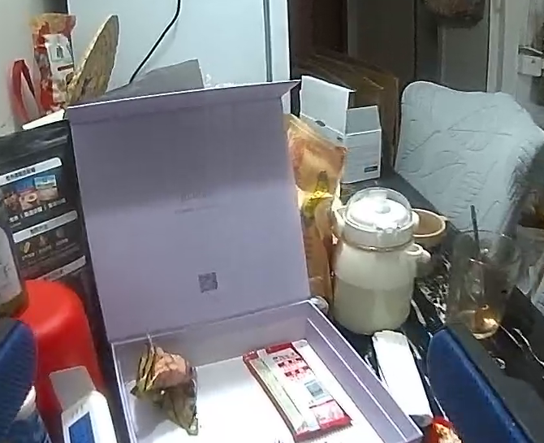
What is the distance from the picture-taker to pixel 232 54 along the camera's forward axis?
110.4 centimetres

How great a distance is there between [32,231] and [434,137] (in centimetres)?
79.6

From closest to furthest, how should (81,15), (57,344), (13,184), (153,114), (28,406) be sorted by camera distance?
1. (28,406)
2. (57,344)
3. (13,184)
4. (153,114)
5. (81,15)

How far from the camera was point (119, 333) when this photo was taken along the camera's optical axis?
480 millimetres

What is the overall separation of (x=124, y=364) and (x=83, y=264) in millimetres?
112

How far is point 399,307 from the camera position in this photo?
0.56 metres

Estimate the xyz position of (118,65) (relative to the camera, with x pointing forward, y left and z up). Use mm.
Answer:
(1059, 347, 354)

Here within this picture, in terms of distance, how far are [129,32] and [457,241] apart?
2.767ft

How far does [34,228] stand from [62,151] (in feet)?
0.27

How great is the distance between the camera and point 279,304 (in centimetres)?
54.0

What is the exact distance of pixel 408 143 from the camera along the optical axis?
3.432 feet

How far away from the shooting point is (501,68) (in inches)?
75.56

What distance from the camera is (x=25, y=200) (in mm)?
425

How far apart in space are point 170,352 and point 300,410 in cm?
14.8

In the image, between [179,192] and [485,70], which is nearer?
[179,192]

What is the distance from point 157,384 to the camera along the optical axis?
429 millimetres

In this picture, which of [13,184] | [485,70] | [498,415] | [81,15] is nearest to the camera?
[498,415]

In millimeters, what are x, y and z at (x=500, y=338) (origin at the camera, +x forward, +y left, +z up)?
(557, -282, -146)

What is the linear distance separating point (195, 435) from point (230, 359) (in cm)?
11.4

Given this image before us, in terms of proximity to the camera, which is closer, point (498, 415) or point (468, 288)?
point (498, 415)

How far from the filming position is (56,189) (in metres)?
0.45

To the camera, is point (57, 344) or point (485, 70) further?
point (485, 70)

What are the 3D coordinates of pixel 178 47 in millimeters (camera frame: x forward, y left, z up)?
(1069, 210, 394)
